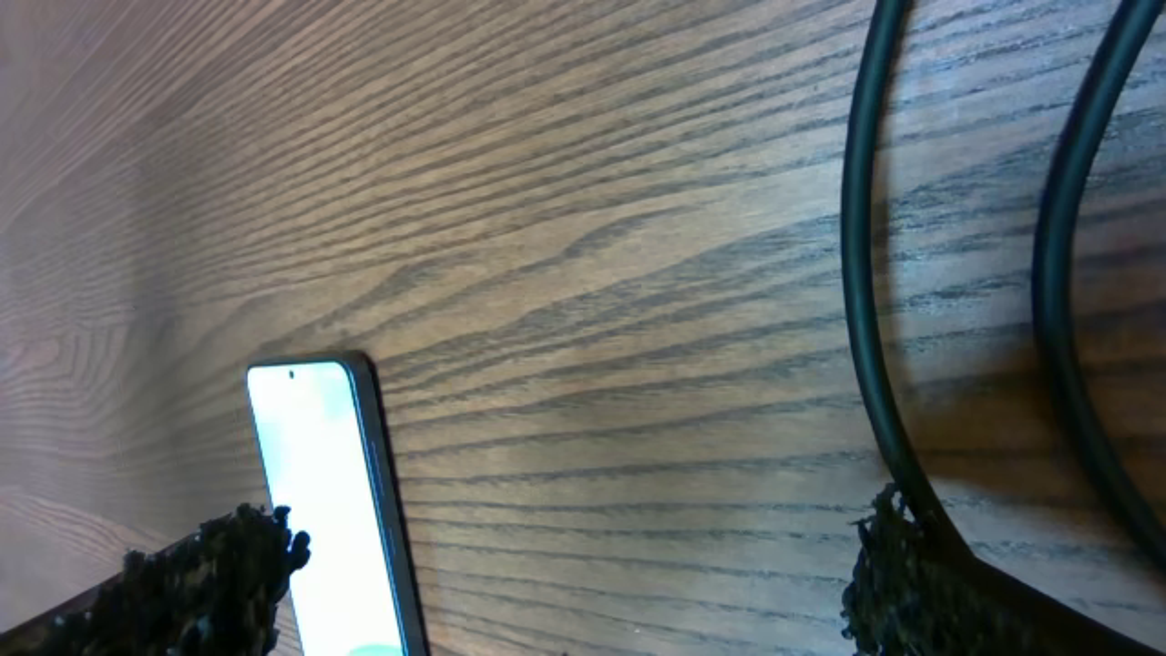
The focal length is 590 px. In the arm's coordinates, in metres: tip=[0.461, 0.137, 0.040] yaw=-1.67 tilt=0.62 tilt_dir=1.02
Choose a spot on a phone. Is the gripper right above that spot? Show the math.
Phone: at (314, 392)
Going straight down, the gripper lands at: (694, 447)
Offset right in the image ~ -0.137 m
Offset up in the image ~ -0.008 m (as if seen from straight overhead; perspective puts the point's pixel above the landing spot)
Image right, in the arm's axes = (cos(yaw), sin(yaw)) = (cos(-1.67), sin(-1.67)) = (-0.099, -0.995)
Image up, in the arm's axes = (-sin(yaw), cos(yaw)) = (0.995, -0.099)
Move = offset right * image right + offset up * image up = -0.137 * (-0.099, -0.995) + (-0.008) * (0.995, -0.099) = (0.006, 0.137) m
Target = tip + move = (0.461, 0.137) + (0.006, 0.137) = (0.467, 0.274) m
Distance to move = sqrt(0.006**2 + 0.137**2) = 0.137 m
Lined up (within 0.02 m)? 0.137 >= 0.02, so no
